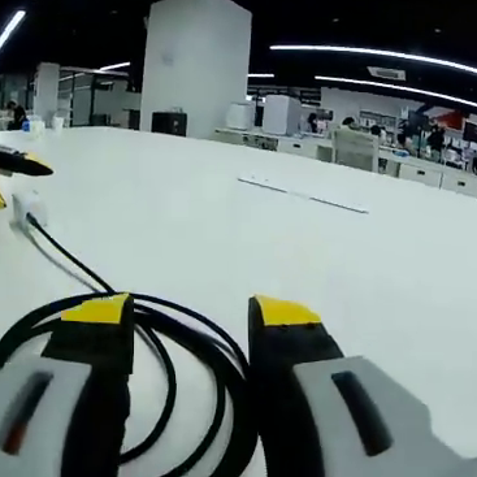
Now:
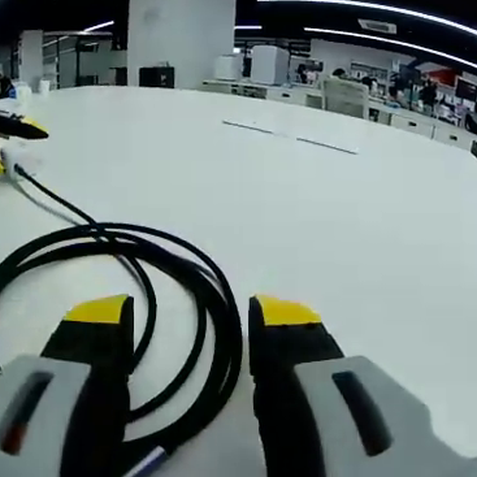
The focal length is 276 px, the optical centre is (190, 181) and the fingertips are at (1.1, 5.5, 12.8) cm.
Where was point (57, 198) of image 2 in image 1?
[70, 256]
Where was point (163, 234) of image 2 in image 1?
[178, 307]
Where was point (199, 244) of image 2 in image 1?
[215, 317]
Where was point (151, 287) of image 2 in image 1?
[169, 360]
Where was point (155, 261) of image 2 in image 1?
[172, 334]
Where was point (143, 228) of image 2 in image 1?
[158, 298]
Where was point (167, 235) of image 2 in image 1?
[182, 309]
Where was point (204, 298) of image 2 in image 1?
[222, 373]
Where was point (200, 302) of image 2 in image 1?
[218, 378]
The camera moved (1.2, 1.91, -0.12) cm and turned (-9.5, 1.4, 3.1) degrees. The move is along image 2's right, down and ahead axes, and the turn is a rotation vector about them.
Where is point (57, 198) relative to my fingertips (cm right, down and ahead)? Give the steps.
In image 1: (70, 256)
Lens distortion: too large to triangulate
Depth ≈ 22.8 cm
Right of the camera ≈ -12.0 cm
Down from the camera ≈ 1.5 cm
From the fingertips = (right, down, depth) - fingertips = (-12.0, 1.5, 22.8) - (1.1, 5.5, 12.8) = (-13.1, -4.0, 10.0) cm
Would closing now pinch that exact spot? no
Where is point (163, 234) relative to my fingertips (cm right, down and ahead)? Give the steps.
In image 1: (178, 307)
Lens distortion: too large to triangulate
Depth ≈ 18.7 cm
Right of the camera = (x - centre x) * depth / focal length = (163 - 190) * 18.7 / 276 = -1.8 cm
Down from the camera = (y - centre y) * depth / focal length = (234 - 181) * 18.7 / 276 = 3.6 cm
From the fingertips = (right, down, depth) - fingertips = (-1.8, 3.6, 18.7) - (1.1, 5.5, 12.8) = (-2.9, -1.9, 5.9) cm
Would closing now pinch that exact spot? no
